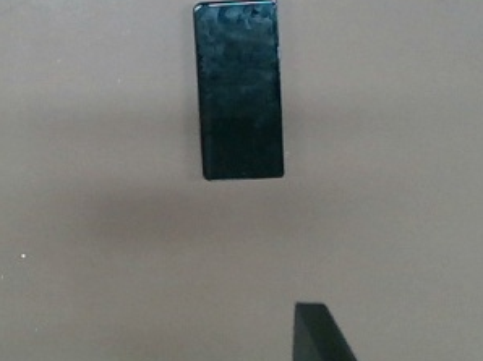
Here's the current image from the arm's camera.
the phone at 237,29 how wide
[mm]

70 mm

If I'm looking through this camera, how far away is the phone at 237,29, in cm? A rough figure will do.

54 cm

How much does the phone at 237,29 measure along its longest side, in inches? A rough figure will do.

6 in

